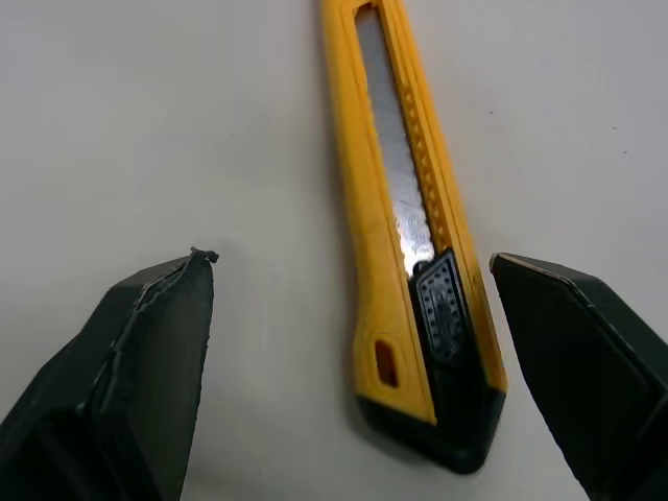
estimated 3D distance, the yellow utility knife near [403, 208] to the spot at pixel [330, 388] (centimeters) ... 4.9
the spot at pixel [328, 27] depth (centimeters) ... 12.6
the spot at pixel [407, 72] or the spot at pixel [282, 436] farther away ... spot at pixel [407, 72]
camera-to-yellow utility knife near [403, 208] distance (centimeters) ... 10.9
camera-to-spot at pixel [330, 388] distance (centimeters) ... 9.9
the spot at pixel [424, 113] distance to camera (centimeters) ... 11.7
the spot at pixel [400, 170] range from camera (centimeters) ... 11.3
